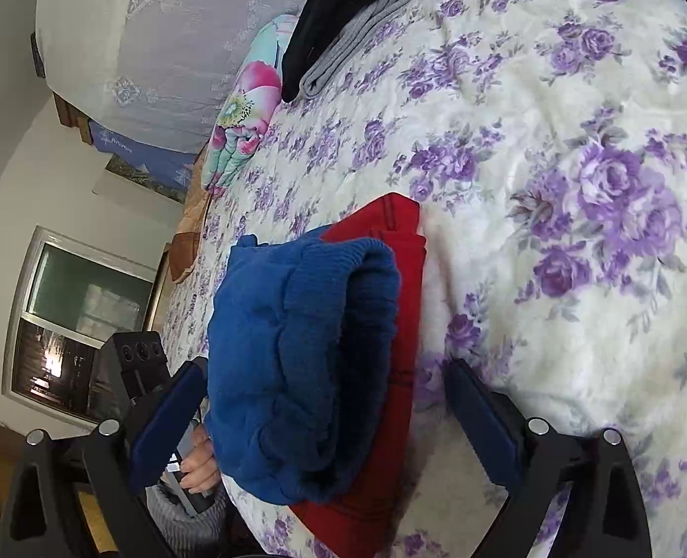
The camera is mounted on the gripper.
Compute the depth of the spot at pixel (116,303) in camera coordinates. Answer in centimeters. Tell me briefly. The spot at pixel (116,303) lies at roughly 156.2 centimeters from the camera.
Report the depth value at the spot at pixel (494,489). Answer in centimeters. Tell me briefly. The spot at pixel (494,489) is at a depth of 7.1 centimeters.
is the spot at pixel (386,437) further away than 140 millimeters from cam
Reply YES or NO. NO
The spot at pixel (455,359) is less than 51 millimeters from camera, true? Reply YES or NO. NO
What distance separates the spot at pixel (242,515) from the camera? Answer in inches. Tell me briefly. The spot at pixel (242,515) lies at roughly 7.2 inches from the camera.
